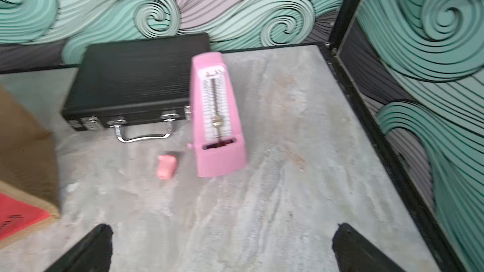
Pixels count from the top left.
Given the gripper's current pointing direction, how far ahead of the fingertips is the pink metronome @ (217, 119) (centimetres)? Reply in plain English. The forward distance from the fingertips along the gripper's pointing direction to the pink metronome @ (217, 119) is 23.9 centimetres.
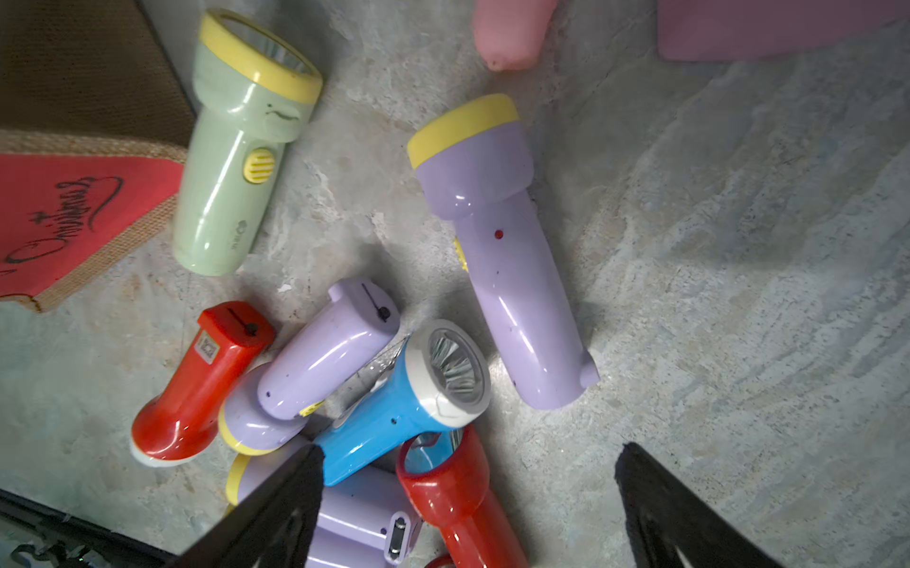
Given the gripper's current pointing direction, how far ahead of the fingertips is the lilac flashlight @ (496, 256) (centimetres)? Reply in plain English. The forward distance from the fingertips along the gripper's pointing direction to the lilac flashlight @ (496, 256) is 5.7 centimetres.
